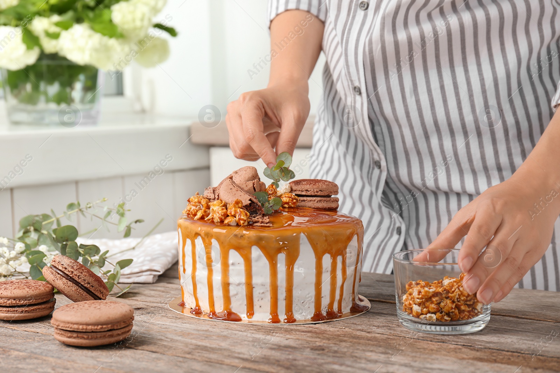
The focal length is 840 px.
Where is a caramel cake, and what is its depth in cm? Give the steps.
Pixel: (267, 256)
Endpoints: (180, 239), (358, 274)
Apparent size = sqrt((358 - 180)^2 + (274 - 239)^2) = 181 px
Physical size ≈ 17.3 cm
Distance = focal length * physical size / apparent size = 840 * 17.3 / 181 = 80.3 cm
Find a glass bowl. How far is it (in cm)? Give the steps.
Pixel: (437, 296)
Endpoints: (394, 253), (472, 331)
Apparent size = sqrt((472 - 394)^2 + (331 - 253)^2) = 110 px
Physical size ≈ 10.0 cm
Distance = focal length * physical size / apparent size = 840 * 10.0 / 110 = 76.4 cm
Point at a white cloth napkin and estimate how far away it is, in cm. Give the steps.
Pixel: (142, 255)
Endpoints: (76, 241), (177, 257)
Apparent size = sqrt((177 - 76)^2 + (257 - 241)^2) = 102 px
Physical size ≈ 12.5 cm
Distance = focal length * physical size / apparent size = 840 * 12.5 / 102 = 102.9 cm
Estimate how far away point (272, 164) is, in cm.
90.2
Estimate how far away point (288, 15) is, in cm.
107.3
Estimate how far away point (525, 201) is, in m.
0.784
